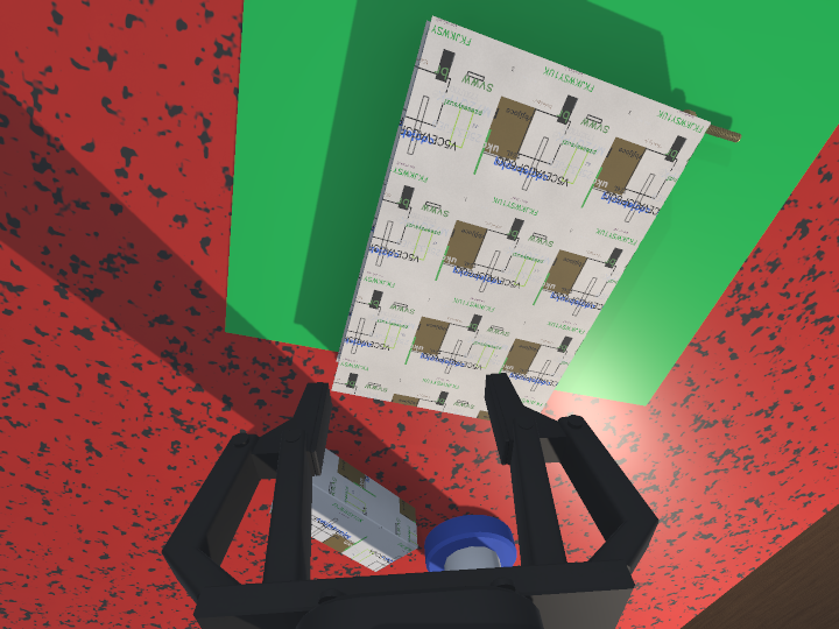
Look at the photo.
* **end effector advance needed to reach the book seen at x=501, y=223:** 4.2 inches
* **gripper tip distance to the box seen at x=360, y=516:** 9.4 inches
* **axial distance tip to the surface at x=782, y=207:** 5.7 inches
